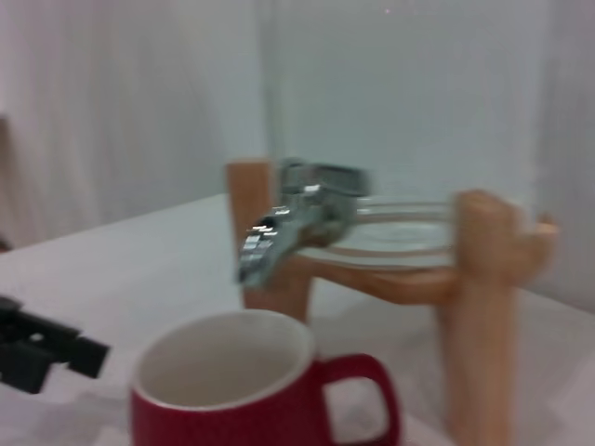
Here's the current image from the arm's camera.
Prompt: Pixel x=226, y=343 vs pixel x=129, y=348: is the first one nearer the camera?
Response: Yes

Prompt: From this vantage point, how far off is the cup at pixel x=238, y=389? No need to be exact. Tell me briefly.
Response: Close to 310 mm.

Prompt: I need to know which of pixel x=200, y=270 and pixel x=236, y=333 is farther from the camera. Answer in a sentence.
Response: Pixel x=200, y=270 is the more distant one.

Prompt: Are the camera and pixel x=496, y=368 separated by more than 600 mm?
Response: No

